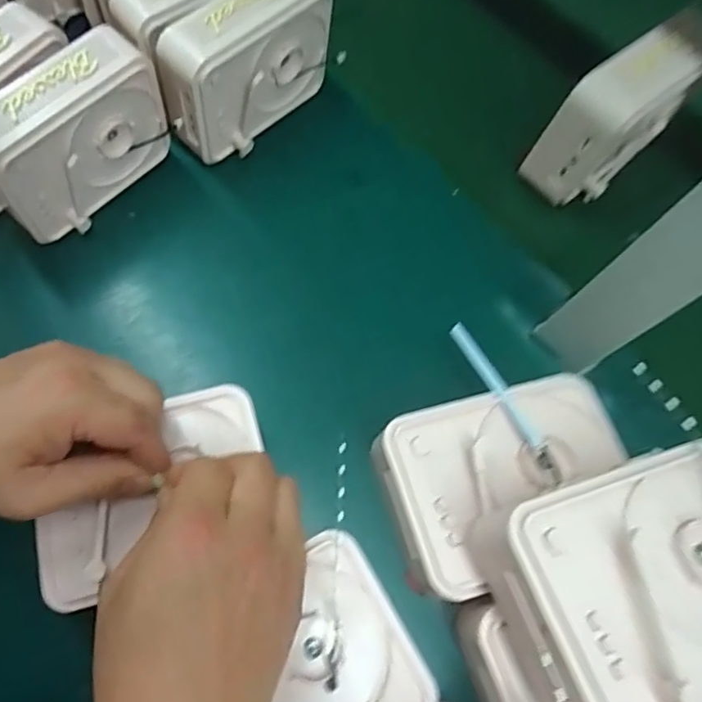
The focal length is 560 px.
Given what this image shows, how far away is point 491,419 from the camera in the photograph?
0.333m

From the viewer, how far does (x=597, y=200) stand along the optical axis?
1.523 feet

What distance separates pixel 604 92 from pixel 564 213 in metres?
0.101

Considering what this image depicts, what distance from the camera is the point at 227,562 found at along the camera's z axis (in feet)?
0.693

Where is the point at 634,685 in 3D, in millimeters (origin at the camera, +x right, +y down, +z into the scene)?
(107, 131, 244)

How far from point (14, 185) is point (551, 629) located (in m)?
0.369

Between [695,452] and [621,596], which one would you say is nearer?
[621,596]

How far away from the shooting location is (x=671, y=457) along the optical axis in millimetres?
290

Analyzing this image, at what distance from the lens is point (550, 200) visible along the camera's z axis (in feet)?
1.494

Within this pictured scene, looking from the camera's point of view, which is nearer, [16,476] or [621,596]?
[16,476]

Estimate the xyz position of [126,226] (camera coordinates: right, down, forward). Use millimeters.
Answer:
(-174, -95, 397)

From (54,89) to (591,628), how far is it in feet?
1.287

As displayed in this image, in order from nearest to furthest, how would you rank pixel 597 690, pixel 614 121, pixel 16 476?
pixel 16 476
pixel 597 690
pixel 614 121

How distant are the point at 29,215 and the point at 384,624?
328 mm

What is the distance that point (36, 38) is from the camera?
0.322m

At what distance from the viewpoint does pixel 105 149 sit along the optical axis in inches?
13.86

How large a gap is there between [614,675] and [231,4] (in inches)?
16.07

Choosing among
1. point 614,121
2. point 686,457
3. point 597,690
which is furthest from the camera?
point 614,121

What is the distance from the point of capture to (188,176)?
41.2 cm

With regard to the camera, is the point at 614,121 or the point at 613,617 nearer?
the point at 613,617

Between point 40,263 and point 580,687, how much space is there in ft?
1.344

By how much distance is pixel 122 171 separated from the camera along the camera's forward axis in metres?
0.380

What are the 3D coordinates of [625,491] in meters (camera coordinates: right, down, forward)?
(0.118, 0.062, 0.275)
